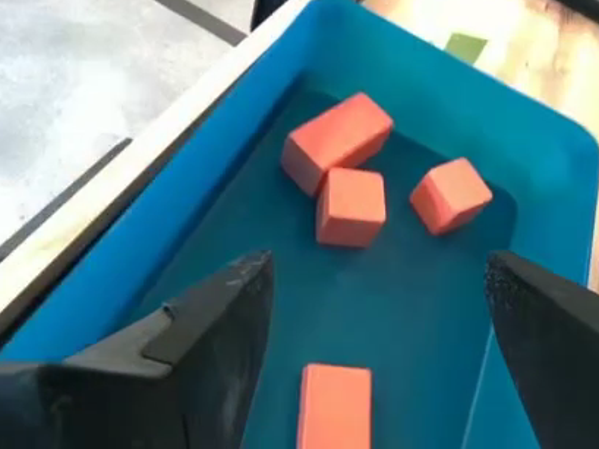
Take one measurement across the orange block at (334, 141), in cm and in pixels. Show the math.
Real size ≈ 6.7 cm
Opposite edges: (287, 173), (383, 110)
Apparent size = sqrt((383 - 287)^2 + (173 - 110)^2) = 115 px
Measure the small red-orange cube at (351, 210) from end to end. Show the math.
Real size ≈ 4.1 cm
Opposite edges: (351, 170), (351, 246)
Apparent size = 246 - 170 = 76 px
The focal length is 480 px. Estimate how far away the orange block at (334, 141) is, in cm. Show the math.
Depth = focal length * real size / apparent size = 480 * 6.7 / 115 = 28.0 cm
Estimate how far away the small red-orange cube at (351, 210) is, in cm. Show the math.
Depth = focal length * real size / apparent size = 480 * 4.1 / 76 = 25.9 cm
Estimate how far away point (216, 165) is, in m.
0.24
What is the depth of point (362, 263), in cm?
26.0
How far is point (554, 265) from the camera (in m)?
0.24
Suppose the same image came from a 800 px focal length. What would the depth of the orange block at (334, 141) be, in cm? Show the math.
Depth = focal length * real size / apparent size = 800 * 6.7 / 115 = 46.6 cm
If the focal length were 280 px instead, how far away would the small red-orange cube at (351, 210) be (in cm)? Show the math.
Depth = focal length * real size / apparent size = 280 * 4.1 / 76 = 15.1 cm
